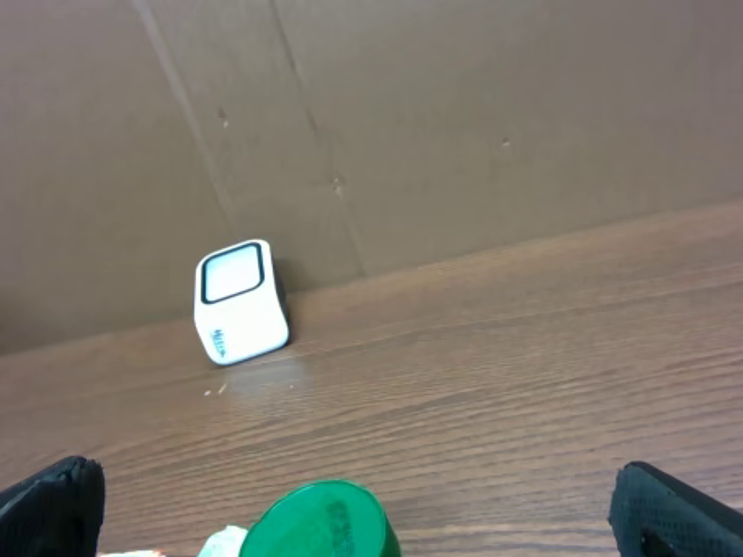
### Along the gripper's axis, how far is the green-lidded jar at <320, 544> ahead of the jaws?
Approximately 83 millimeters

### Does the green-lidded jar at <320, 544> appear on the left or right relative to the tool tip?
Left

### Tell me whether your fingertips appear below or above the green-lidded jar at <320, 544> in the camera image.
Above

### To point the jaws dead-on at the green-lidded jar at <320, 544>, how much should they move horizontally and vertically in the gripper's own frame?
17 millimeters to the left and 115 millimeters down

